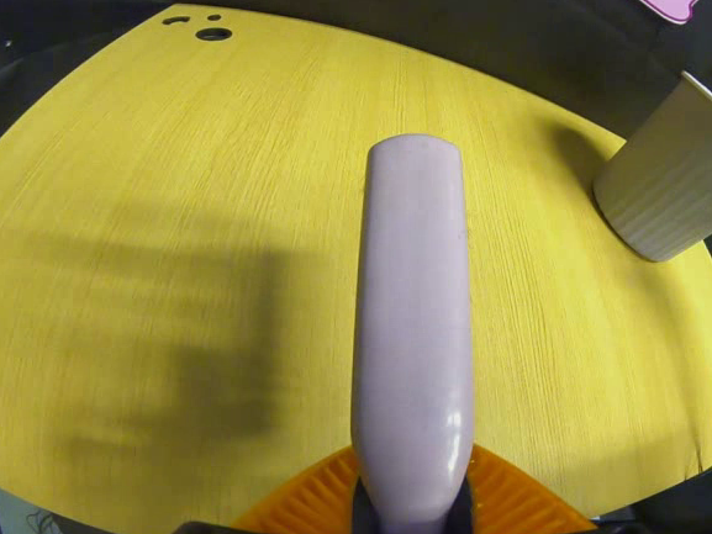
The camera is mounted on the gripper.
Ranking the small broom at (413, 308) and the yellow table at (137, 222) by depth, the farther comes out as the yellow table.
In this image, the depth of the point at (183, 59) is roughly 38.6 cm.
From the camera's viewpoint, the closer of the point at (236, 285) and the grey garbage bin at (681, 173) is the point at (236, 285).
The actual distance between the grey garbage bin at (681, 173) and the yellow table at (137, 222) is close to 50.8 cm.
The camera's distance to the point at (574, 57) comes out to 44.0 cm.
Along the camera's viewing axis, the point at (448, 246) is 12.3 cm out.
In the real scene, the small broom at (413, 308) and the point at (574, 57) are separated by 57.4 cm, point to point.
